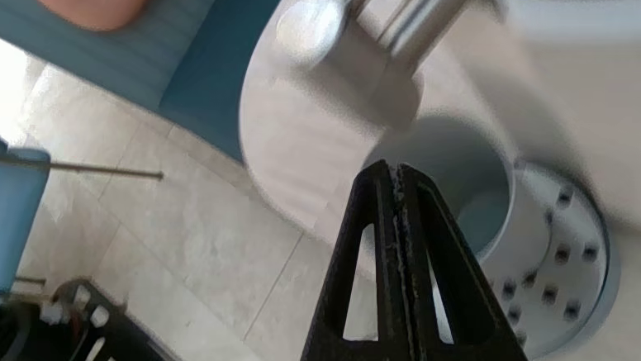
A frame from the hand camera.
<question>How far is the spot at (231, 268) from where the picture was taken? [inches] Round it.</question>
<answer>62 in</answer>
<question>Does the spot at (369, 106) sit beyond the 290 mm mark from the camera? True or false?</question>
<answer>False</answer>
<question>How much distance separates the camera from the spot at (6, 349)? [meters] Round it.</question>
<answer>0.60 m</answer>
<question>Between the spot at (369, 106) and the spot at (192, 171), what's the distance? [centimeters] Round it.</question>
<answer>172 cm</answer>
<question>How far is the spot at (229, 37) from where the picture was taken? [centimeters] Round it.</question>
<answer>111 cm</answer>
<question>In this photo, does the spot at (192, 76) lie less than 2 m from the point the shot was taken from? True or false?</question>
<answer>True</answer>
